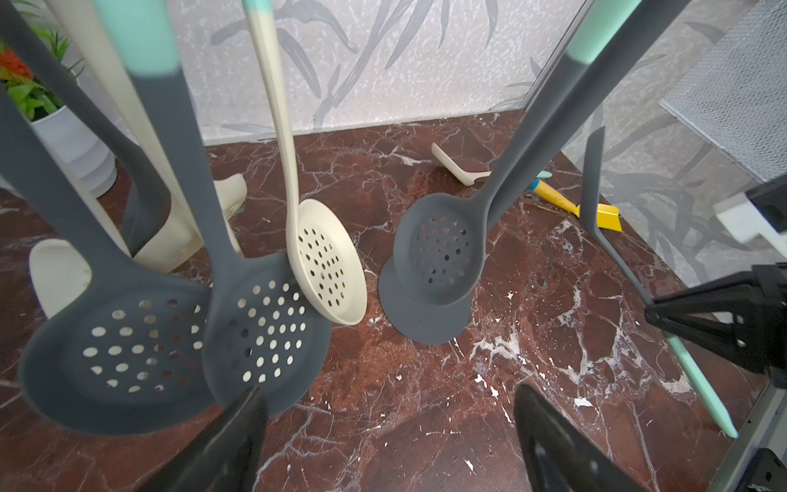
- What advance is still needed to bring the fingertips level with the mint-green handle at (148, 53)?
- 0.8 in.
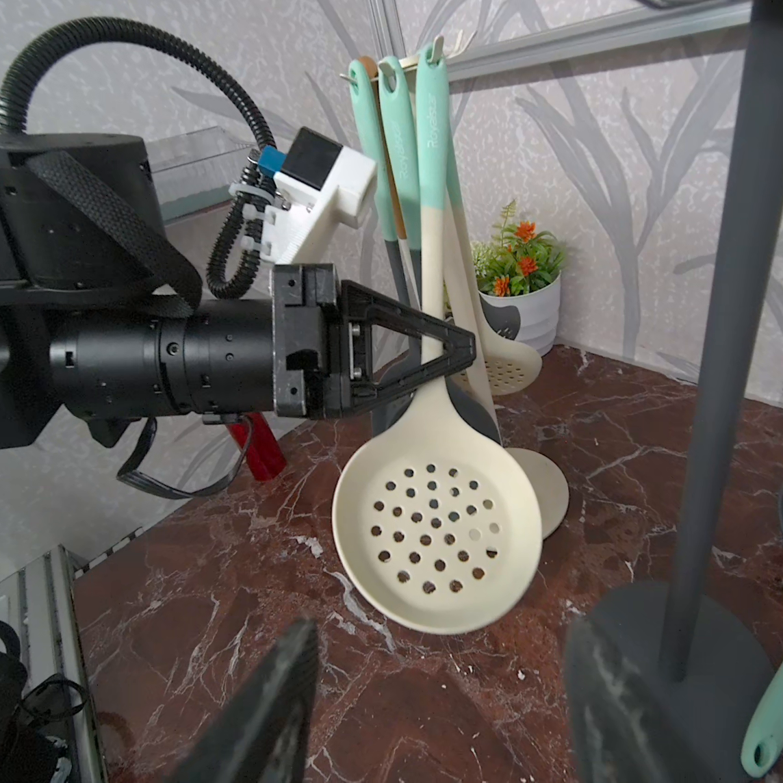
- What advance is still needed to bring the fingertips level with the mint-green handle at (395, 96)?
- 10.7 in.
